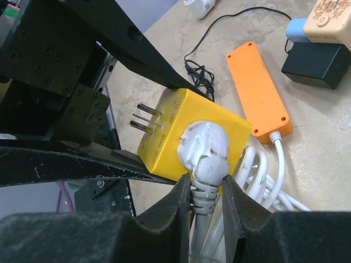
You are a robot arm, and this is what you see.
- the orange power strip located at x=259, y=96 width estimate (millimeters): 51
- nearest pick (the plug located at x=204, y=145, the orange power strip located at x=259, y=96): plug
